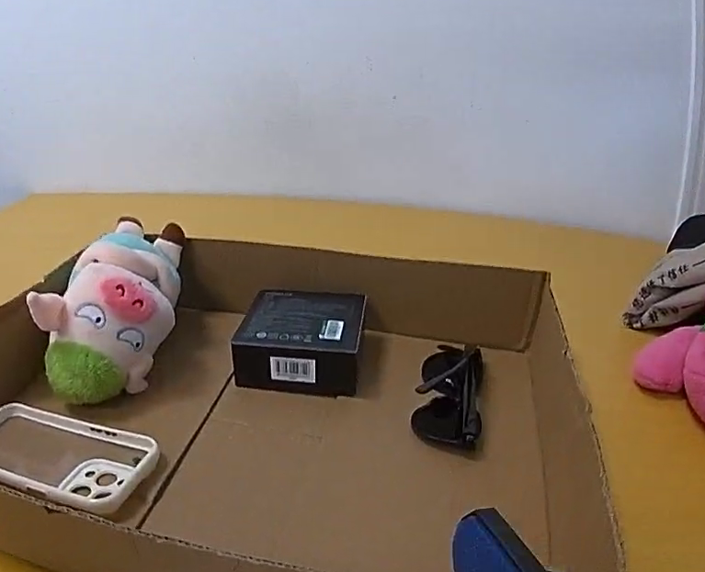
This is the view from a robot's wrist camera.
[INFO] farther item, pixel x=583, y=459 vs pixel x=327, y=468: pixel x=327, y=468
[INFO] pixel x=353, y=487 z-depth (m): 0.352
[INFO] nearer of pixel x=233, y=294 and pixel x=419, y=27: pixel x=233, y=294
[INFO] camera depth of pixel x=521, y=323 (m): 0.514
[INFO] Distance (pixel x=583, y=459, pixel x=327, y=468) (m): 0.169
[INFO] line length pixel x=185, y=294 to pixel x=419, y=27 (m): 0.613
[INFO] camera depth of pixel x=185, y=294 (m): 0.554
